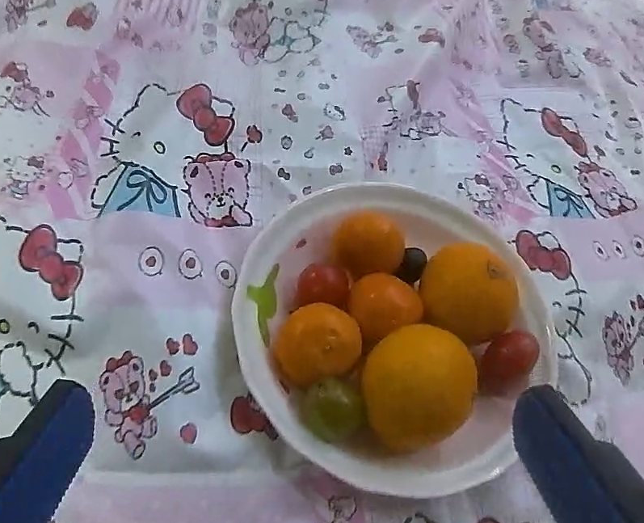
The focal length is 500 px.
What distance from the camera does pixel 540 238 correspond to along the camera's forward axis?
0.343m

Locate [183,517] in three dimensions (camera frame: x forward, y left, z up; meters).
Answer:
(0.210, 0.065, -0.123)

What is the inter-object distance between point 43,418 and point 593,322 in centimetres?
33.6

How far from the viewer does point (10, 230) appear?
0.244m

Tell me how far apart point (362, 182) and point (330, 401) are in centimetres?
15.2

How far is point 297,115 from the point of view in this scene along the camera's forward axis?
13.82 inches

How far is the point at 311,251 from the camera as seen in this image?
0.306 m

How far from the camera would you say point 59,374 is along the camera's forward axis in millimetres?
227

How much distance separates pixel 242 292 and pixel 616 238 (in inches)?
11.89

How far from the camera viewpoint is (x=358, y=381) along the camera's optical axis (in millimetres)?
245

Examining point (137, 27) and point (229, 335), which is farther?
point (137, 27)

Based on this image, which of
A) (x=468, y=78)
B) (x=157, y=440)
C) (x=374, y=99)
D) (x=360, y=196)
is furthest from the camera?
(x=468, y=78)

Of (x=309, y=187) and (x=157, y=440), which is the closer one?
(x=157, y=440)

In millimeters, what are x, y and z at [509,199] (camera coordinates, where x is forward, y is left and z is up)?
(367, -146, 48)

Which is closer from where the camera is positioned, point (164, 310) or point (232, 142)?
point (164, 310)

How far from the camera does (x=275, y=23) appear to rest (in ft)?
1.381

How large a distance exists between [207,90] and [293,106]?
6.7 centimetres

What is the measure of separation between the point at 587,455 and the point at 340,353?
0.568 ft

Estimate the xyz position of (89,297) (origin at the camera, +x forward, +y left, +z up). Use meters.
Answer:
(0.243, 0.123, -0.020)

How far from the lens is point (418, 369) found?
226 millimetres

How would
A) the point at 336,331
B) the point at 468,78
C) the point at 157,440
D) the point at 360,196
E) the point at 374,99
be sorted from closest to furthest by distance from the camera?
the point at 157,440, the point at 336,331, the point at 360,196, the point at 374,99, the point at 468,78

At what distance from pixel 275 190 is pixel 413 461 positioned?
7.35 inches

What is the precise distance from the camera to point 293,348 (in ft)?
0.815
